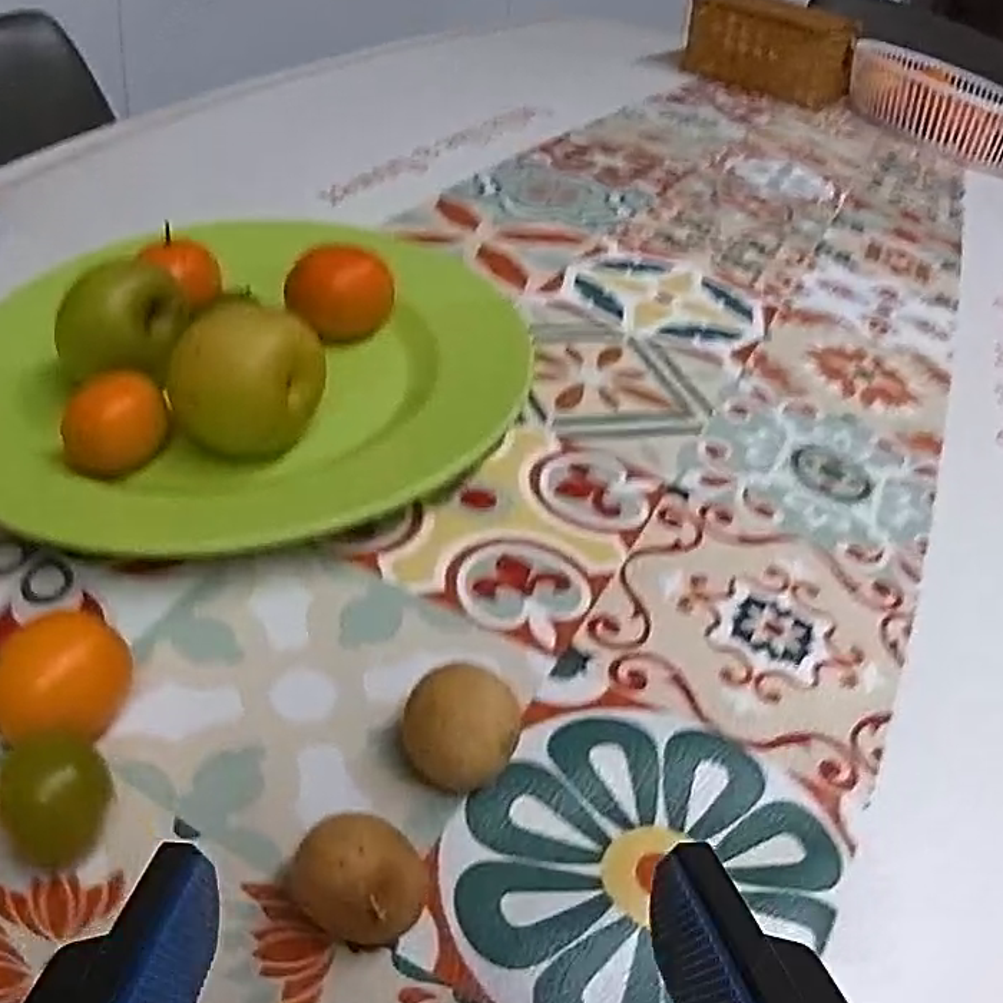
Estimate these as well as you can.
If they were matching objects, which would take up fewer pixels in this wrist-camera shot, the small brown fruit at (x=353, y=873) or the green apple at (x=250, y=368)? The green apple.
Taking the top-left corner as the origin, which would have the maximum y pixel coordinate, the small brown fruit at (x=353, y=873) or the green apple? The small brown fruit.
Leaving out the nearer of the green apple and the small brown fruit at (x=353, y=873) to the camera, is the green apple the one left? Yes.
To turn away from the green apple, should the wrist camera pan right or left? Right.
Viewed upside down, would the green apple look lower in the photo than the small brown fruit at (x=353, y=873)? Yes.
For a person standing where the camera is and facing the same way, which hand, left or right, is nearer to the green apple? Left.
